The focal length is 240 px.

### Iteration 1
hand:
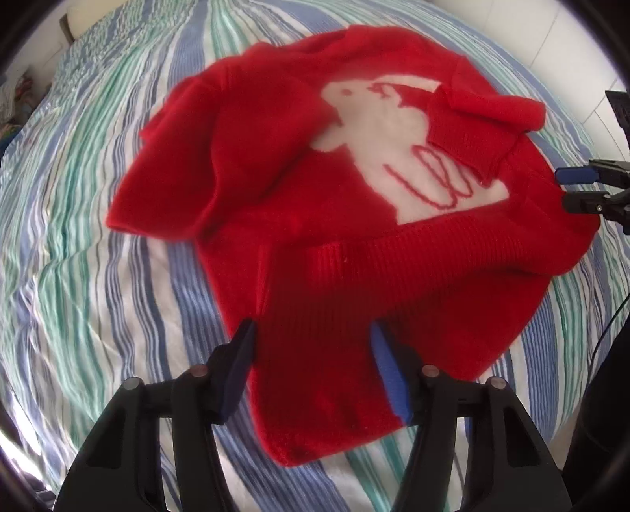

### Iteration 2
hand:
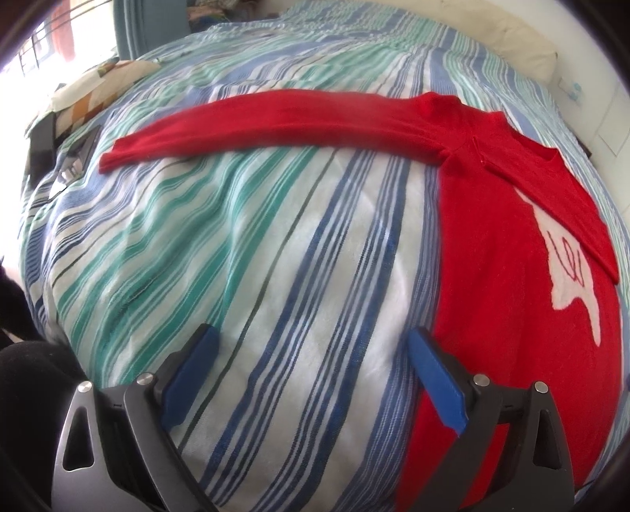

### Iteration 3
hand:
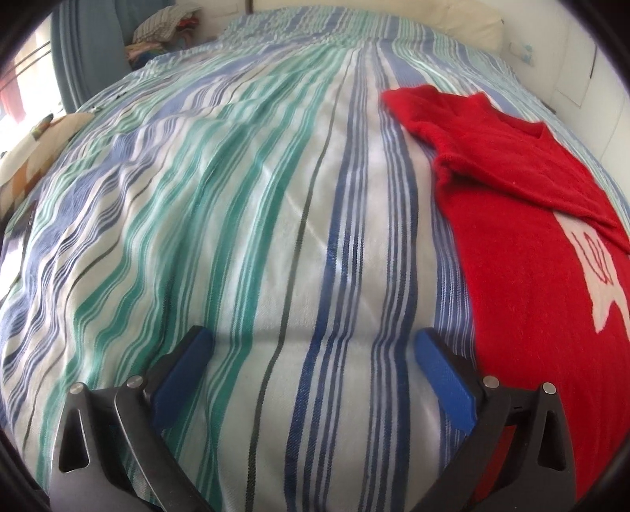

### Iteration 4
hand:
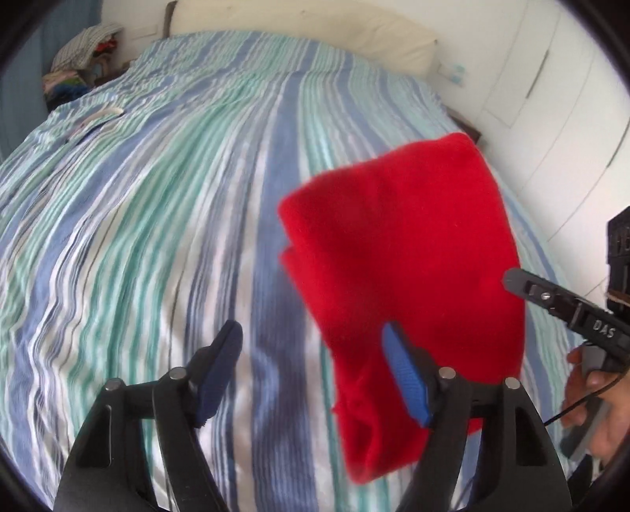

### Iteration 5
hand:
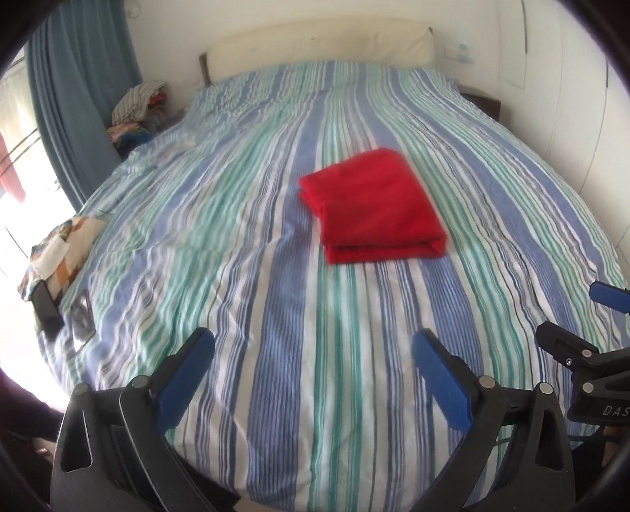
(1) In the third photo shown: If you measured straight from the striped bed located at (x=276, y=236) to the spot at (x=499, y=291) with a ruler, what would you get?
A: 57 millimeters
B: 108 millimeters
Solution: B
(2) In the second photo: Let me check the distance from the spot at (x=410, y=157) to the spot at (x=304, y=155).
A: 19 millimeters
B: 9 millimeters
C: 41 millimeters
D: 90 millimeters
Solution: D
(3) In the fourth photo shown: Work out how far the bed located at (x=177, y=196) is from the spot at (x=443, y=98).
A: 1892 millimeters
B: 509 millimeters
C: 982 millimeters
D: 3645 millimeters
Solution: A
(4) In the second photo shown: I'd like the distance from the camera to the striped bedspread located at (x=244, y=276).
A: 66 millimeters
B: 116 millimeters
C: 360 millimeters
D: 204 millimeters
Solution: B
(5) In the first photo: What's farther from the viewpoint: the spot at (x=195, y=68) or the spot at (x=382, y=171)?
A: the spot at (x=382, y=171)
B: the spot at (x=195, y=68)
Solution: B
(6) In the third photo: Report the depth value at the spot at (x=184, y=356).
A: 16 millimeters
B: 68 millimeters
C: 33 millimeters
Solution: B
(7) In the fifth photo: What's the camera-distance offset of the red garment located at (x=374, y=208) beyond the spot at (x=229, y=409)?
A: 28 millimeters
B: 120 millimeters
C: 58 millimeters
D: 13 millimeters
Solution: B
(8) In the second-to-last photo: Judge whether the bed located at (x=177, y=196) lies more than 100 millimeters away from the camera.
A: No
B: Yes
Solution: B
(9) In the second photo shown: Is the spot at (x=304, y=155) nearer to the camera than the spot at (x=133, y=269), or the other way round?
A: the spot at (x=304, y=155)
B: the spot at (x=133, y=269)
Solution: B
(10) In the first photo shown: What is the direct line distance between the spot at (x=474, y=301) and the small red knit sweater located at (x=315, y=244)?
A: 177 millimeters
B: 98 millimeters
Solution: B
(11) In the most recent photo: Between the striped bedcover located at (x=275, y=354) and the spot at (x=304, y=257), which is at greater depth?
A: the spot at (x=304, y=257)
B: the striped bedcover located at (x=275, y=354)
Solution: A
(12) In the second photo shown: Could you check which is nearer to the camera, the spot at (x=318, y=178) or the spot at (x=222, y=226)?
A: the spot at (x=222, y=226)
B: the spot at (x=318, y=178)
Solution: A
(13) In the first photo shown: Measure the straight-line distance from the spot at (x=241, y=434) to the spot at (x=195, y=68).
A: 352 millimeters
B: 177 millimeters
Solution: A
